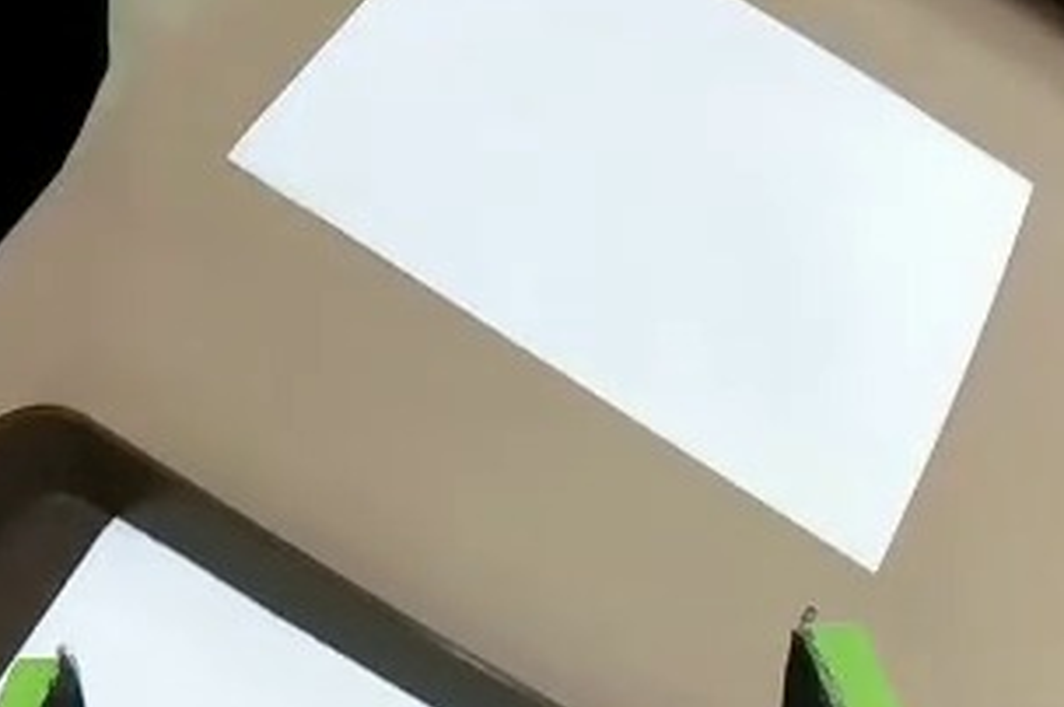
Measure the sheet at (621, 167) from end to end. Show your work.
Actual size ≈ 29.8 cm
Edges: (364, 3), (961, 383)
Apparent size = √((961 − 364)² + (383 − 3)²) = 708 px
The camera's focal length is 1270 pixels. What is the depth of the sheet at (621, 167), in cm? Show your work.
Depth = focal length × actual size ÷ apparent size = 1270 × 29.8 ÷ 708 = 53.5 cm
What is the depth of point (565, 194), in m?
0.50
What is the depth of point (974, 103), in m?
0.55
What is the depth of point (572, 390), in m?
0.46
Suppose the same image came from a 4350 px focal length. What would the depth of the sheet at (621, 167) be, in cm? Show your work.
Depth = focal length × actual size ÷ apparent size = 4350 × 29.8 ÷ 708 = 183.1 cm
